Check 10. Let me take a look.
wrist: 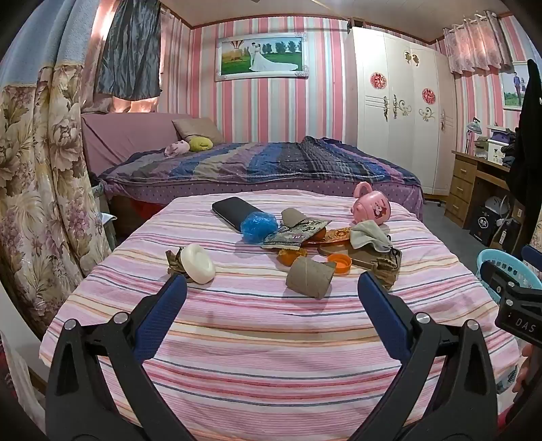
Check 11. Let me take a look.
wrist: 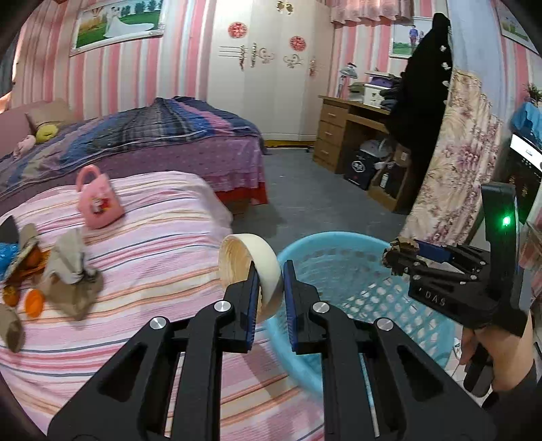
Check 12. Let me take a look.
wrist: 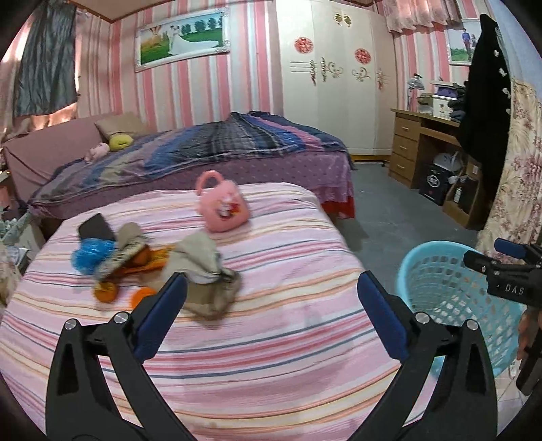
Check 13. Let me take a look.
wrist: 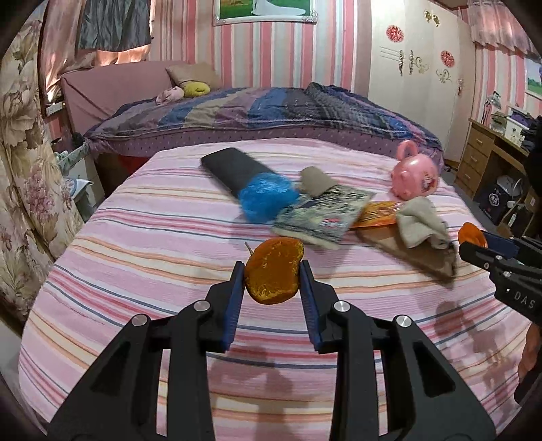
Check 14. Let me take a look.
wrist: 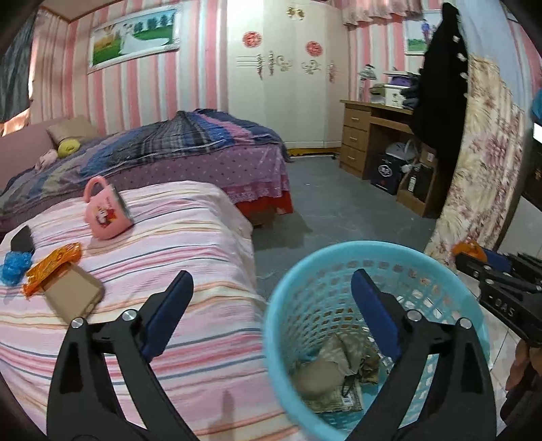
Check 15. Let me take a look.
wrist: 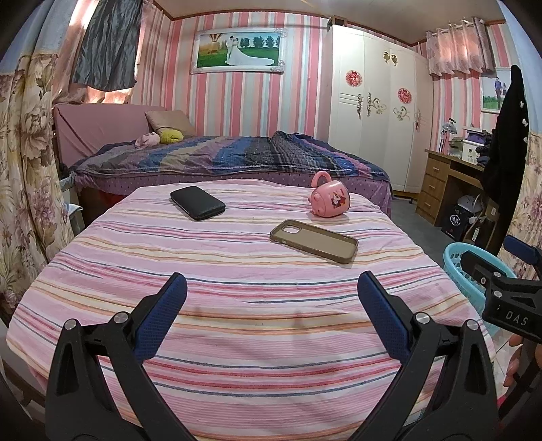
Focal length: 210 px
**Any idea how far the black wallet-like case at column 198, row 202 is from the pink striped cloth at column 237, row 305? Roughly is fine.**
about 11 inches

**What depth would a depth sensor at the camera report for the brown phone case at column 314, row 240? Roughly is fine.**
about 14 inches

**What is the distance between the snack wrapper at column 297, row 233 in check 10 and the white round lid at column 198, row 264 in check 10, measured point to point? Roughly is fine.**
about 7 inches

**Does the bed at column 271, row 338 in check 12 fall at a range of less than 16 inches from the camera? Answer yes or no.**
yes

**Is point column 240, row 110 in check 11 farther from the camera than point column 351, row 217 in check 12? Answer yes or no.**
yes

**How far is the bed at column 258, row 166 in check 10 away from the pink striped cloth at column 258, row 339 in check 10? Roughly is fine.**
about 38 inches

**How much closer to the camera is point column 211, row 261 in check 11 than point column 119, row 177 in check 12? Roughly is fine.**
23 inches

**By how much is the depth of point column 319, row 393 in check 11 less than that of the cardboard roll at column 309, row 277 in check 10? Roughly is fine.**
5 inches

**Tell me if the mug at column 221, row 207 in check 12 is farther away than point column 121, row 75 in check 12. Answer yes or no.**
no

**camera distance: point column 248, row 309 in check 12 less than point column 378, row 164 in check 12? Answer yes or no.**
yes

